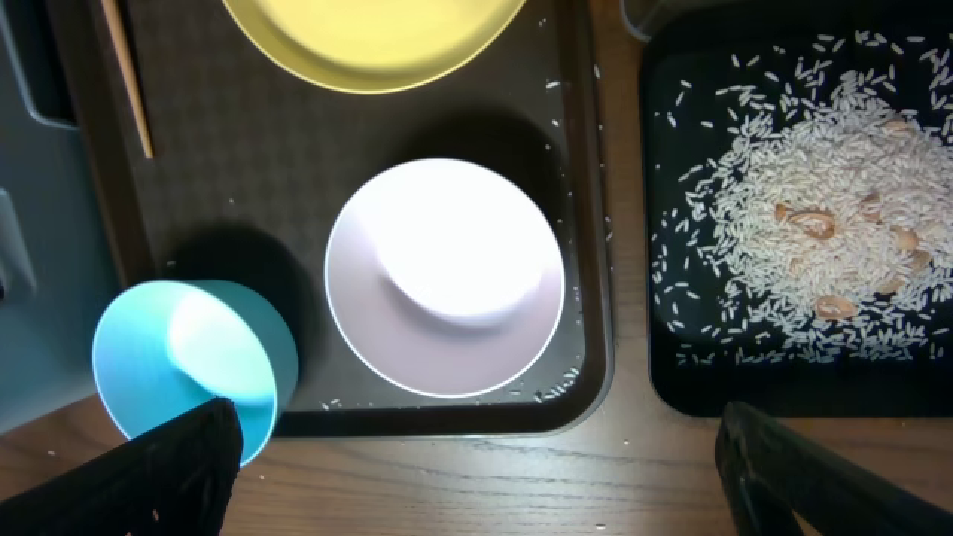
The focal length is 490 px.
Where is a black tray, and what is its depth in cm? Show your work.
Pixel: (273, 143)
Opposite edges: (104, 218), (602, 218)
Size in pixels = 602 - 104 = 498 px
Real size ≈ 30.3 cm
Depth = focal length · real size / size in pixels = 490 · 30.3 / 498 = 29.8 cm
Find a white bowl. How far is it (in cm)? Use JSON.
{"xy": [444, 274], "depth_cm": 27.9}
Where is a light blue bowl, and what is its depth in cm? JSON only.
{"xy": [151, 392], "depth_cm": 30.8}
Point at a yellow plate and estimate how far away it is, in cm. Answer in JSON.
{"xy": [355, 45], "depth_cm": 26.2}
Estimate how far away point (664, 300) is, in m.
0.264
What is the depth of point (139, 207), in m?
0.308
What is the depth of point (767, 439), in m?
0.080
